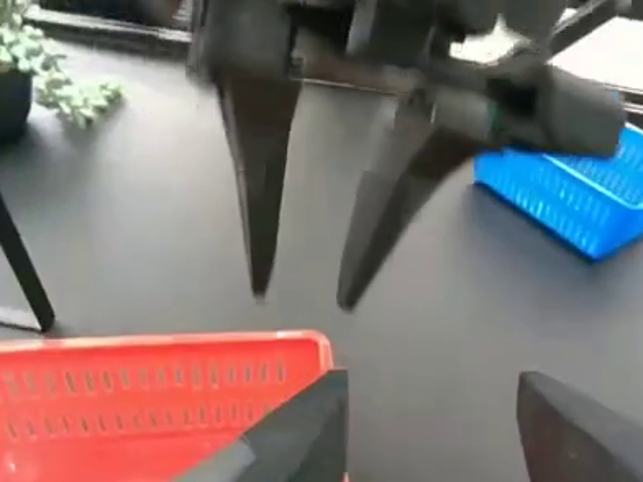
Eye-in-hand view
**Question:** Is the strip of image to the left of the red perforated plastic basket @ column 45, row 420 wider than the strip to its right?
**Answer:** no

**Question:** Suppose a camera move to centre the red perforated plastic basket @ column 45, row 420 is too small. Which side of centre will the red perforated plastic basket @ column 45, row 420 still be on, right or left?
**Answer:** left

